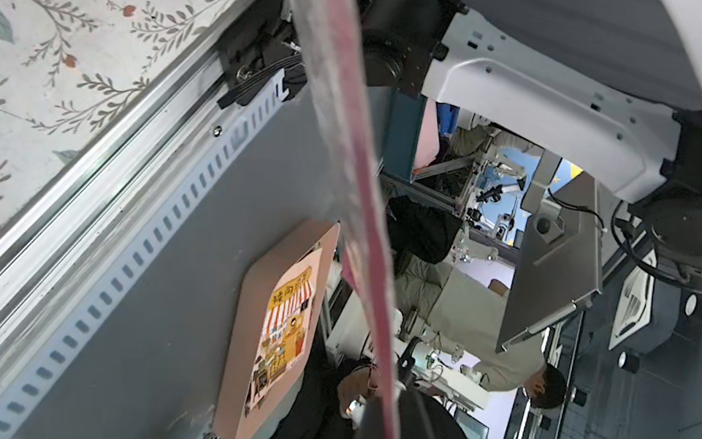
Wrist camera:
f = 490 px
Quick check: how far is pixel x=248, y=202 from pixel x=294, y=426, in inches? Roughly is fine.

24 in.

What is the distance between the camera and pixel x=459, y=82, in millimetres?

374 mm.

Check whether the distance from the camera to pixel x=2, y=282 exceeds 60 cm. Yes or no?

No.

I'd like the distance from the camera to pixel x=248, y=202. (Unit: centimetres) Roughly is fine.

53 cm.

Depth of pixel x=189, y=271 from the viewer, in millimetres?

478 mm.

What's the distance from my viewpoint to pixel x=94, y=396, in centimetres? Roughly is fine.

43 cm.

